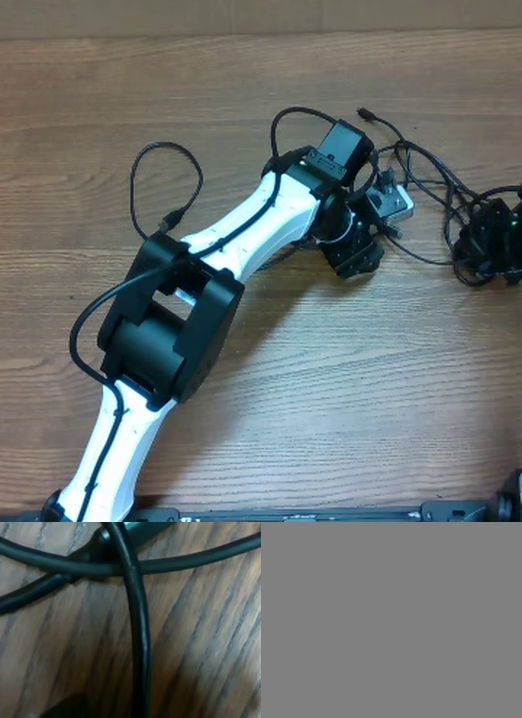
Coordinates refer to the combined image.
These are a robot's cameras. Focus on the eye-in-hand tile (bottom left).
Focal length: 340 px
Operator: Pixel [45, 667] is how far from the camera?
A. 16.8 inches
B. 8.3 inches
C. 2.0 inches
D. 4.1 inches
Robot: D
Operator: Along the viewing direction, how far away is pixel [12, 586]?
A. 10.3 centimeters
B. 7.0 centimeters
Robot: A
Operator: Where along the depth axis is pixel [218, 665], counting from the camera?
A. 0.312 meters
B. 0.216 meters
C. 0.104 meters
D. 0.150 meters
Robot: C
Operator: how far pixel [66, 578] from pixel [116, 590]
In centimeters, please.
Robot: 1.4 centimeters
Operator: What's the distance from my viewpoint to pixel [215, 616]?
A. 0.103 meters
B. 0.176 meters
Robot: A
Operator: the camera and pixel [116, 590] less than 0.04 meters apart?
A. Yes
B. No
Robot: B
